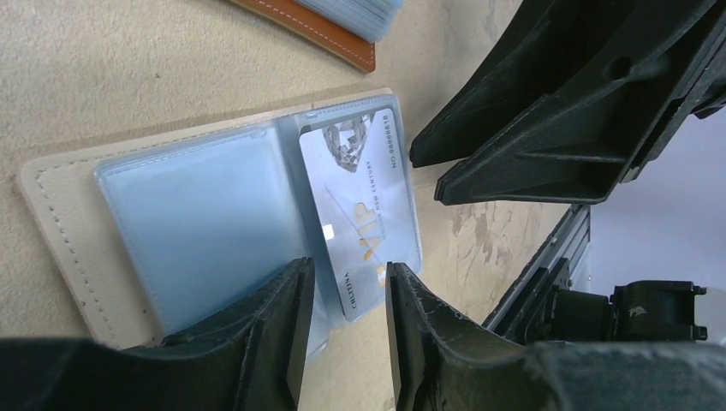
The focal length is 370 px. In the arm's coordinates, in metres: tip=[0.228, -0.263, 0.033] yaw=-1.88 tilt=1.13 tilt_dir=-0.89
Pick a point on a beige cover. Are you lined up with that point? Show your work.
Beige cover: pixel (56, 180)
Going straight down, the gripper lands at: (332, 265)
Gap right in the picture: about -0.088 m
Gap up in the picture: about 0.031 m
Picture right, in the arm's axes = (cos(yaw), sin(yaw)) = (cos(-1.88), sin(-1.88)) = (-0.304, -0.953)
Picture up, in the arm's axes = (-sin(yaw), cos(yaw)) = (0.953, -0.304)
Move = gap right * picture right + gap up * picture up = -0.088 * (-0.304, -0.953) + 0.031 * (0.953, -0.304) = (0.056, 0.074) m
New position = tip + move = (0.228, -0.263) + (0.056, 0.074) = (0.284, -0.189) m
Length of the move = sqrt(0.056^2 + 0.074^2) = 0.093 m
Lined up (within 0.02 m)? 0.093 >= 0.02, so no
